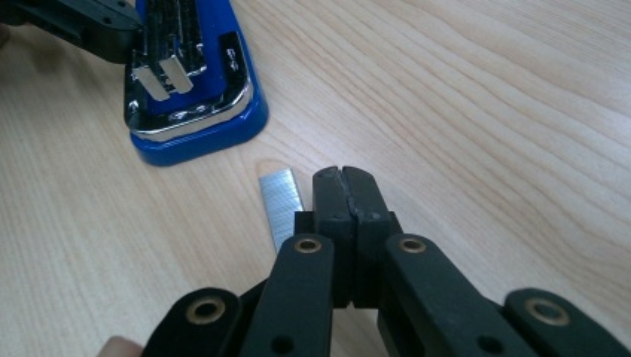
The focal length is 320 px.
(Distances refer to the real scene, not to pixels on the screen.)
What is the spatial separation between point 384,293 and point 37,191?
14.9 cm

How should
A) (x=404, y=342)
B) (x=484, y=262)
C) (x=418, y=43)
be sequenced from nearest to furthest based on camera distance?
(x=404, y=342) < (x=484, y=262) < (x=418, y=43)

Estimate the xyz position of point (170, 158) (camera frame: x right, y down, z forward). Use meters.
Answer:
(-0.059, -0.008, 0.131)

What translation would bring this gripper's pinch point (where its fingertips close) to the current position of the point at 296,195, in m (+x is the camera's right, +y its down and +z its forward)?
(-0.015, -0.001, -0.002)

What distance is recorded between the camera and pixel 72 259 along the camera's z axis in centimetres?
11.9

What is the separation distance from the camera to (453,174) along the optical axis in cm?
11.7

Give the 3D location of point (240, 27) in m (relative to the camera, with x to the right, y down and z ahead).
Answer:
(-0.036, -0.074, 0.158)

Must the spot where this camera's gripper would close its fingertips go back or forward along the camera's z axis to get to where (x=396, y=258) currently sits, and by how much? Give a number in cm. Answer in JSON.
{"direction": "back", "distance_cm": 4.7}

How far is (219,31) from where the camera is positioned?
0.150 metres

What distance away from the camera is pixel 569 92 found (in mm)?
129

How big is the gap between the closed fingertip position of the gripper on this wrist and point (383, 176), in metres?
0.020

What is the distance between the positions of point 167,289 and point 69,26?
0.113 meters

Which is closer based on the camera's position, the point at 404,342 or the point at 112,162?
the point at 404,342

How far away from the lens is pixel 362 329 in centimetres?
9.4

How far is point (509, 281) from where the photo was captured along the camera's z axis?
0.097 metres

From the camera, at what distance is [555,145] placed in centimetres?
11.8

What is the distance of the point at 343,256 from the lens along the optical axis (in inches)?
3.00

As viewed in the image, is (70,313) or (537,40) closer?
(70,313)

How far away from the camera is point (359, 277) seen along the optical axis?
0.249 ft

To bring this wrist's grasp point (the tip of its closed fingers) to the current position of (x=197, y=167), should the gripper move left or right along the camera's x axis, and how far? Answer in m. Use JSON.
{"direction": "left", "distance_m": 0.057}

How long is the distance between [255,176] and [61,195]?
0.272ft

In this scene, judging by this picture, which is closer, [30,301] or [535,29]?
[30,301]

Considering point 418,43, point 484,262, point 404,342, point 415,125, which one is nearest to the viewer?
point 404,342

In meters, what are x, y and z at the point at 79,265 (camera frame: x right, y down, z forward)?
(-0.086, 0.032, 0.117)

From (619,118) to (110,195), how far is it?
20.0 cm

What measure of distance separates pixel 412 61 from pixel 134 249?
0.139m
